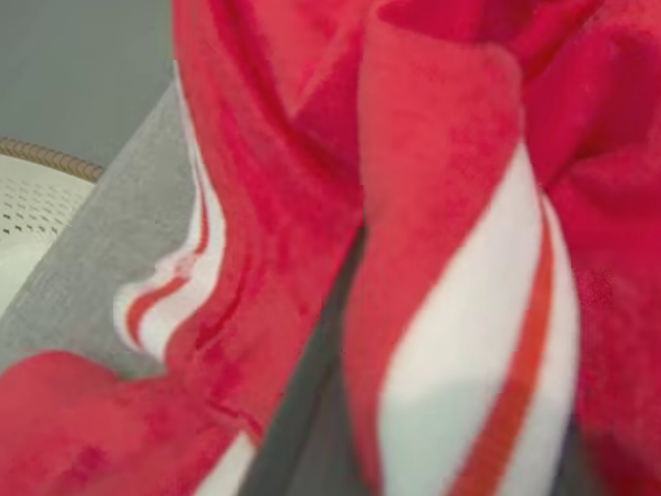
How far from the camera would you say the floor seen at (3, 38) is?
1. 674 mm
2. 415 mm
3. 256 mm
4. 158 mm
1. 674 mm

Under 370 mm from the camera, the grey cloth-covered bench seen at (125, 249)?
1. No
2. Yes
2. Yes

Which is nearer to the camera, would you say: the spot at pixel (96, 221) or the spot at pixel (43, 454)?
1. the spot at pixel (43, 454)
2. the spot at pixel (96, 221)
1. the spot at pixel (43, 454)

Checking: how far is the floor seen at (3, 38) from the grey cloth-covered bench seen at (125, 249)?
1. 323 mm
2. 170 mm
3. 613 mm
3. 613 mm

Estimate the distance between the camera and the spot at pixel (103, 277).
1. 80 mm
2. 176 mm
2. 176 mm

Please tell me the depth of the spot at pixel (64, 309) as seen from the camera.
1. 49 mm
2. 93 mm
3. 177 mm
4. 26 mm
3. 177 mm

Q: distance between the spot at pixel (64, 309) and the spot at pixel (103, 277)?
13 mm

